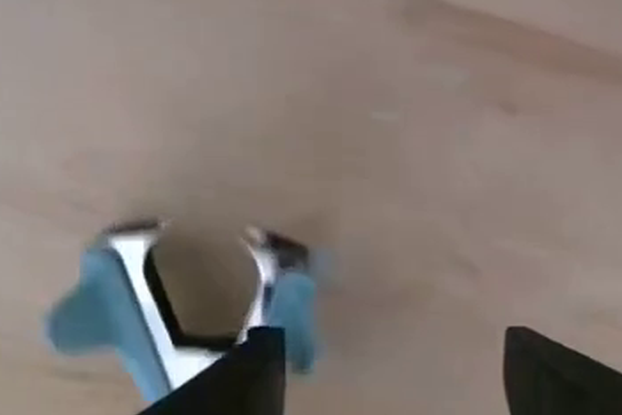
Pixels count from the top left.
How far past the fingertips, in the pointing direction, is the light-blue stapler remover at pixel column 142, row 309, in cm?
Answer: 1.3 centimetres
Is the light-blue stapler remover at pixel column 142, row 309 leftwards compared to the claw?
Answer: Yes
